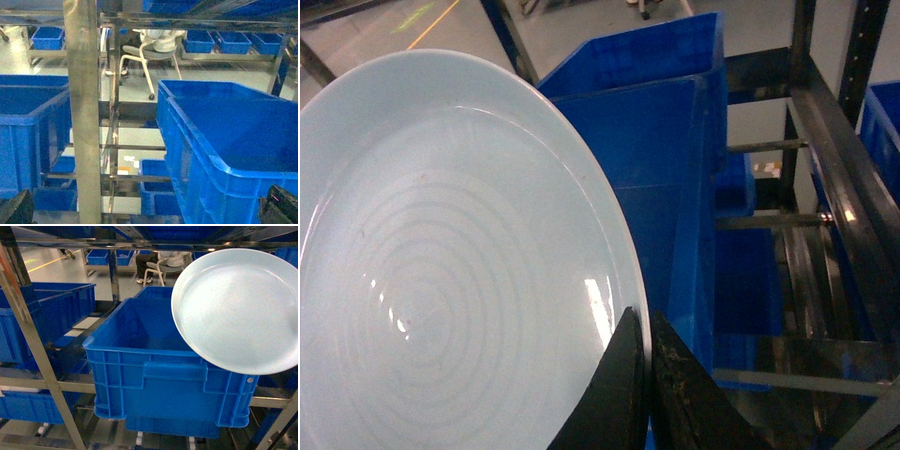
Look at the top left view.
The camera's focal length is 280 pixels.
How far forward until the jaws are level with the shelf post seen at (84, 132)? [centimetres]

around 26.3 centimetres

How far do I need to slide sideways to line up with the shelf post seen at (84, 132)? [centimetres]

left: 6.3 centimetres

